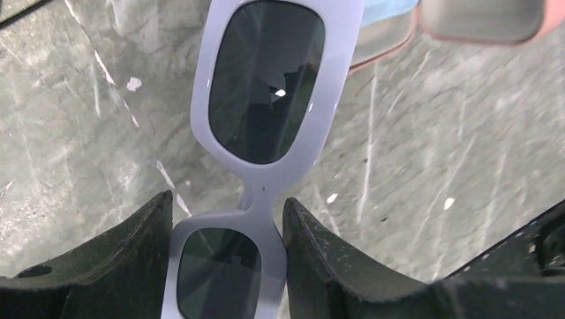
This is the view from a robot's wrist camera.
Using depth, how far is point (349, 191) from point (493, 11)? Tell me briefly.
Roughly 0.128 metres in a straight line.
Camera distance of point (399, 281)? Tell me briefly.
Maybe 0.072 metres.
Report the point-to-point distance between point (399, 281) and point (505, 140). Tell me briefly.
Just about 0.278 metres.
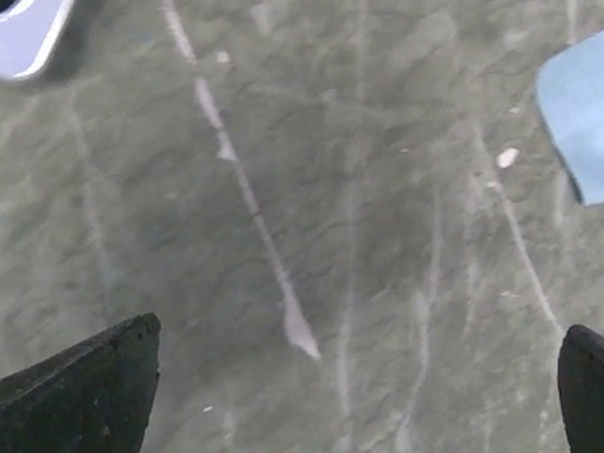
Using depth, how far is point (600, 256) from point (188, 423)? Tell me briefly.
Roughly 0.154 metres in a straight line.
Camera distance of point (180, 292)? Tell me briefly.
Maybe 0.193 metres.
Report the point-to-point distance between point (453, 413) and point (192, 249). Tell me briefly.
Just about 0.105 metres.
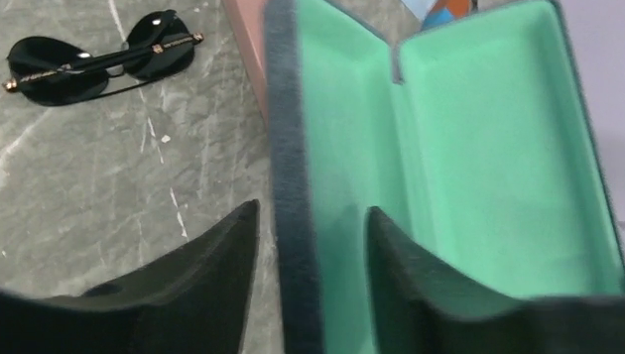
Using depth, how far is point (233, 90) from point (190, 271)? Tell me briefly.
Roughly 0.338 metres in a straight line.
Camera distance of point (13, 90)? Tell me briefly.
Maybe 0.314 metres.
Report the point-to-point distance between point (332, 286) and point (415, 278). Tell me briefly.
Just about 0.053 metres.
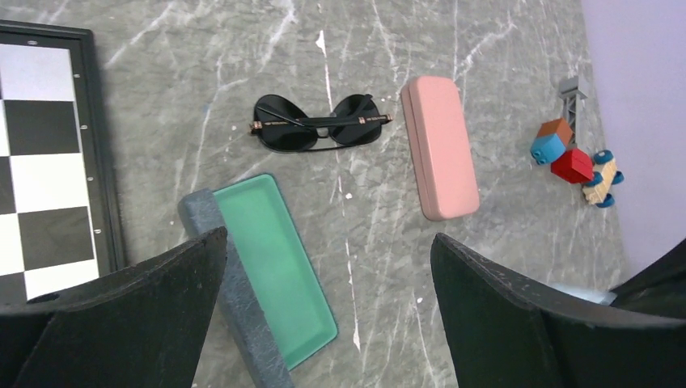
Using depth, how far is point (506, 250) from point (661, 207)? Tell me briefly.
Roughly 0.382 metres in a straight line.
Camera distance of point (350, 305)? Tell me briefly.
Maybe 0.341 metres.
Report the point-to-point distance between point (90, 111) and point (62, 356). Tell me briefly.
Just about 0.228 metres.
